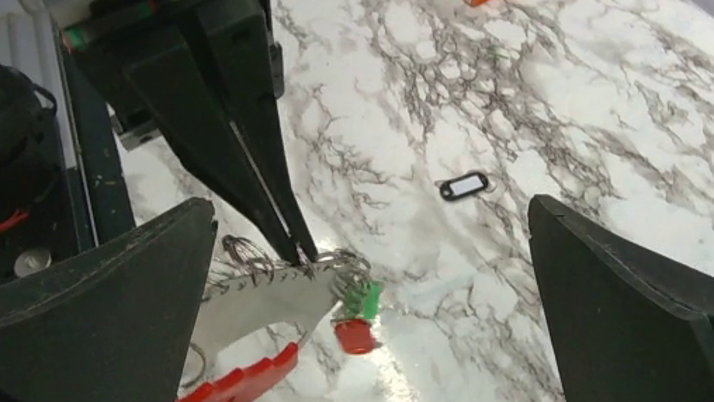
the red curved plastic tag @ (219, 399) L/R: left
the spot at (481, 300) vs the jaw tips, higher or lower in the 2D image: lower
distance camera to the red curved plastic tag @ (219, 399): 23.9 cm
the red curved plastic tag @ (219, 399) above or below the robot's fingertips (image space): below
